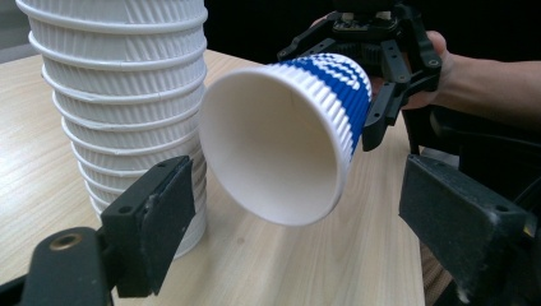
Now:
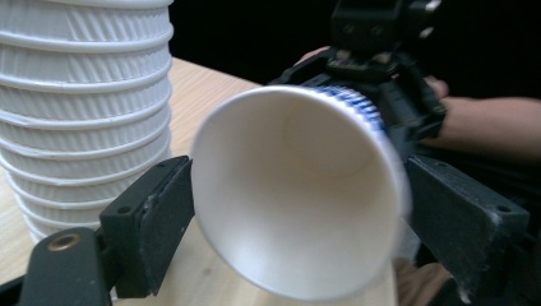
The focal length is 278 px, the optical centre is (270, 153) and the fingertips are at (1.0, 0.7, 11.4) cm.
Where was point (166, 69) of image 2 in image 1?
[202, 49]
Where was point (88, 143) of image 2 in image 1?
[141, 116]
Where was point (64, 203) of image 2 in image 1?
[121, 171]
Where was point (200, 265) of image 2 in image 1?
[235, 235]
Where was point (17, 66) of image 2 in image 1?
[85, 49]
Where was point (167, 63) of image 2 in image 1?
[203, 43]
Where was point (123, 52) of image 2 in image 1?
[168, 33]
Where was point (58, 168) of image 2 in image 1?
[116, 140]
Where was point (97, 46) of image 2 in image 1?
[148, 28]
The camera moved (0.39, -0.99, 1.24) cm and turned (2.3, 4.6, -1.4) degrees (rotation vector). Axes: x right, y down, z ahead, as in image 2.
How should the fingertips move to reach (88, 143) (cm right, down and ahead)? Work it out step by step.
Same point in image 1: (141, 116)
Lens distortion: small
Without the rotation = (141, 116) rotated by (-2.3, -4.6, 1.4) degrees = (114, 122)
Shift in x = 114 - 88 = 26 px
Pixels from centre = 114 - 270 = -156 px
Depth = (focal length * move right - pixels from centre * move ahead) / shift = (278 * 0.39 - (-156) * 1.24) / 26 = (108.42 - (-193.44)) / 26 = 301.86 / 26 = 11.6 cm
Right of the camera = (x - centre x) * depth / focal length = (88 - 270) * 11.6 / 278 = -7.6 cm
Down from the camera = (y - centre y) * depth / focal length = (143 - 153) * 11.6 / 278 = -0.4 cm
Offset = (right, down, depth) - fingertips = (-7.6, -0.4, 11.6) - (1.0, 0.7, 11.4) = (-8.6, -1.1, 0.2) cm
Between the fingers? no
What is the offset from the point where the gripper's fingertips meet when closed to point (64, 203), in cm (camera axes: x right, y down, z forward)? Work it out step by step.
Same point in image 1: (121, 171)
Lens distortion: small
Without the rotation = (121, 171) rotated by (-2.3, -4.6, 1.4) degrees = (90, 179)
Shift in x = 90 - 64 = 26 px
Pixels from centre = 90 - 270 = -180 px
Depth = (focal length * move right - pixels from centre * move ahead) / shift = (278 * 0.39 - (-180) * 1.24) / 26 = (108.42 - (-223.2)) / 26 = 331.62 / 26 = 12.8 cm
Right of the camera = (x - centre x) * depth / focal length = (64 - 270) * 12.8 / 278 = -9.5 cm
Down from the camera = (y - centre y) * depth / focal length = (203 - 153) * 12.8 / 278 = 2.3 cm
Offset = (right, down, depth) - fingertips = (-9.5, 2.3, 12.8) - (1.0, 0.7, 11.4) = (-10.5, 1.6, 1.4) cm
Between the fingers? no
